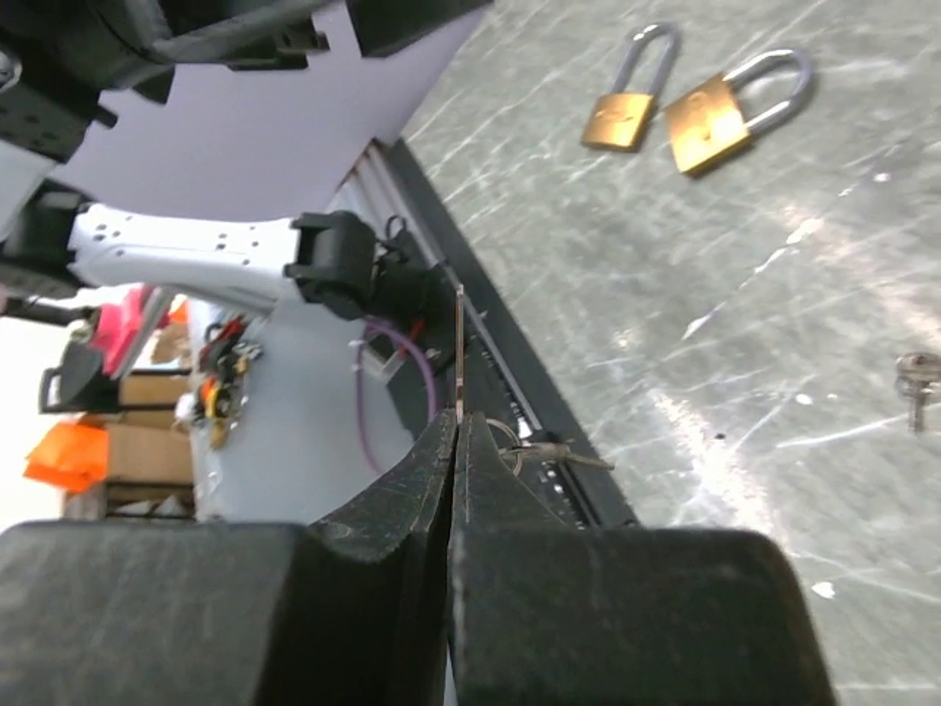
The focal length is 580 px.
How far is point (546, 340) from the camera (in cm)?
49.9
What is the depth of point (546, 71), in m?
0.588
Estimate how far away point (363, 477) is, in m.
0.622
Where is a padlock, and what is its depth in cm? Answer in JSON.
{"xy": [707, 125], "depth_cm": 42.0}
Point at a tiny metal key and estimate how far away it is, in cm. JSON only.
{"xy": [916, 368], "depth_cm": 31.1}
